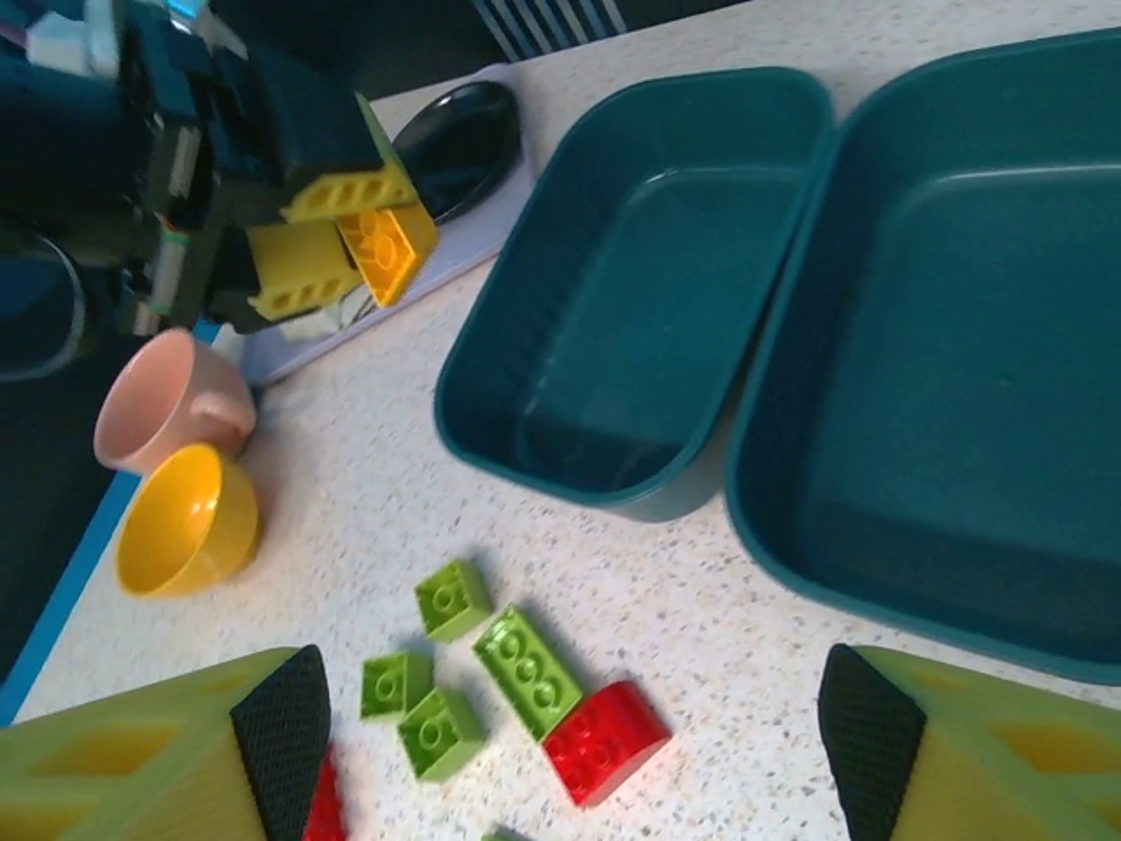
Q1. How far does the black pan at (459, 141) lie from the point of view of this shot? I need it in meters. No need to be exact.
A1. Estimated at 0.57 meters.

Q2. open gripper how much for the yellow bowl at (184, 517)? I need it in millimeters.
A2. I'd estimate 108 millimeters.

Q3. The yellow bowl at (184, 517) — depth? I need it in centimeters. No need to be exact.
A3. Roughly 52 centimeters.

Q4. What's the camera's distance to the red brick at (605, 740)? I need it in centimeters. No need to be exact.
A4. Approximately 29 centimeters.

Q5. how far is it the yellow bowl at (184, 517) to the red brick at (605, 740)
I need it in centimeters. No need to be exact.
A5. Close to 38 centimeters.

